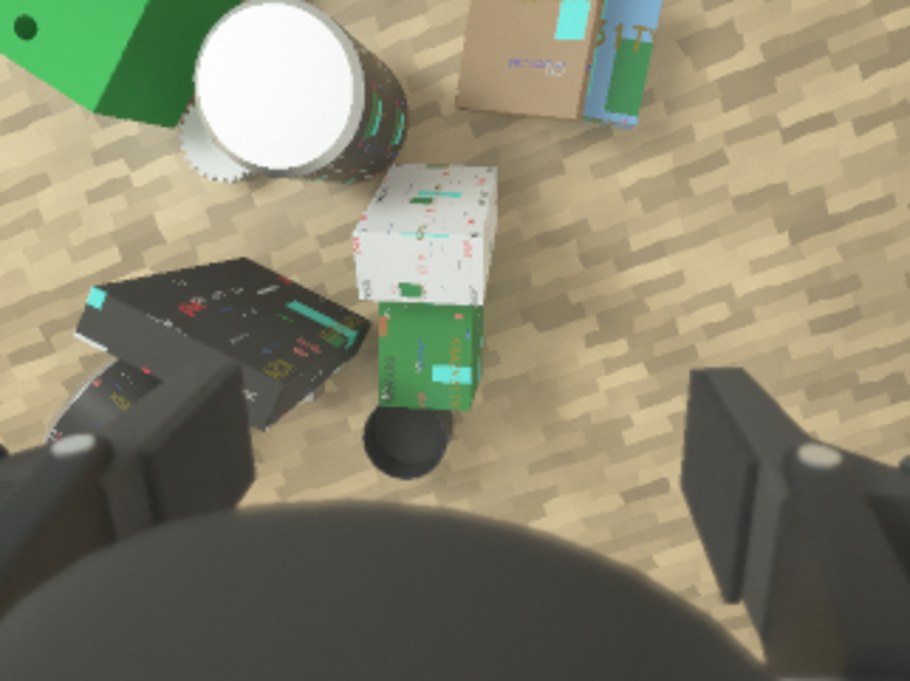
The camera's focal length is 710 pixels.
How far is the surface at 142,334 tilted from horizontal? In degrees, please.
About 1 deg.
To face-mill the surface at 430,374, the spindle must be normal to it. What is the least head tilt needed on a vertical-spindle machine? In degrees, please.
About 0 deg.
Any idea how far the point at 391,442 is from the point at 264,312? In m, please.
About 0.124 m.
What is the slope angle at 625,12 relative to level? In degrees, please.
About 0 deg.
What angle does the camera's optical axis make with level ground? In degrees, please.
About 77 deg.
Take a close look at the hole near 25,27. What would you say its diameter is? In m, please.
About 0.012 m.
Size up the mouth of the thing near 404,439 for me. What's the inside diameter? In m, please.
About 0.047 m.
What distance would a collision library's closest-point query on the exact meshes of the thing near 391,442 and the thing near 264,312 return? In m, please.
About 0.030 m.
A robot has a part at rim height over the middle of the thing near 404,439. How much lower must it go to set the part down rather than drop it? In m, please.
About 0.024 m.
